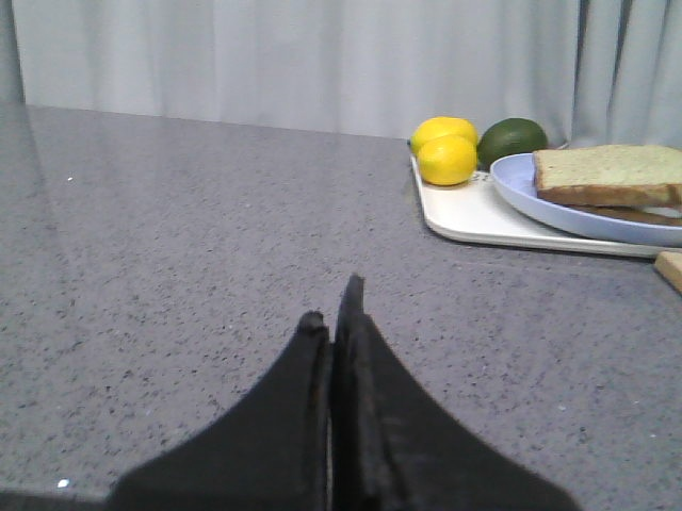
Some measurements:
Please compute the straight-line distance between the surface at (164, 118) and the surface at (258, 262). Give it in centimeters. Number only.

47.8

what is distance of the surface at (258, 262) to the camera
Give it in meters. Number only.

0.401

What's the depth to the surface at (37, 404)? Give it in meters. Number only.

0.257

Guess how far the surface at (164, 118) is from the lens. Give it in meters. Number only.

0.788

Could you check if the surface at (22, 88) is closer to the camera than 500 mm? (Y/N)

N

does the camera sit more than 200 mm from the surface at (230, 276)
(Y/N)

Y

